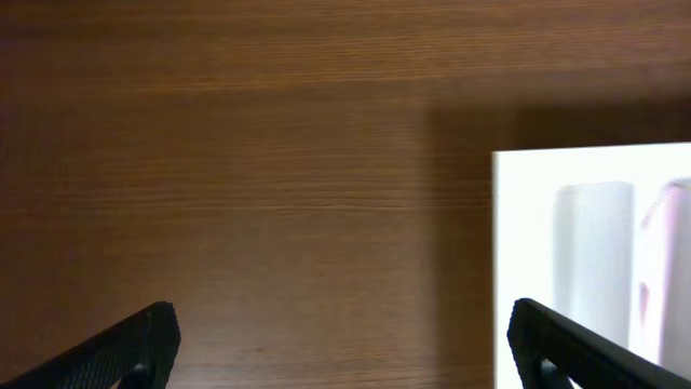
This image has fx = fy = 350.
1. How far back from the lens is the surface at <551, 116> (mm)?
273
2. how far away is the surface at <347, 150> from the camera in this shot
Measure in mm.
282
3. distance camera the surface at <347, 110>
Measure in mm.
279
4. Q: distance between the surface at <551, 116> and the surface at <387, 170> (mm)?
135
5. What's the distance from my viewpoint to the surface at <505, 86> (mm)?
272
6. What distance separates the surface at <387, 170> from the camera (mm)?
282
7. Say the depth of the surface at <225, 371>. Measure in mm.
305
